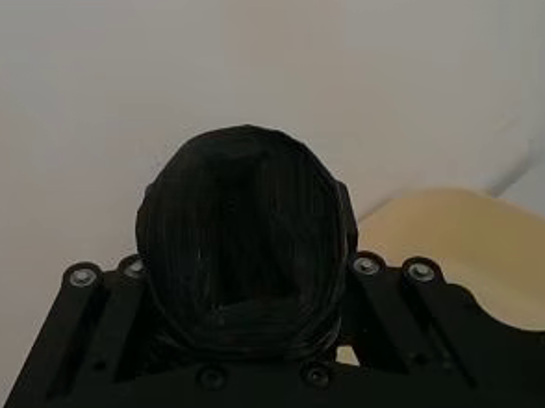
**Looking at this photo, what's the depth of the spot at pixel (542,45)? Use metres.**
0.759 m

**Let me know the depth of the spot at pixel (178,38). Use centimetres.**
37.6 cm

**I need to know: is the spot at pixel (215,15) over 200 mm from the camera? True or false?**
true

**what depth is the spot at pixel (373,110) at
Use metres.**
0.552 m

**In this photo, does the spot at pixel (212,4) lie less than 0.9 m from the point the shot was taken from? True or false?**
true

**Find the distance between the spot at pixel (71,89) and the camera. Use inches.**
13.2 in

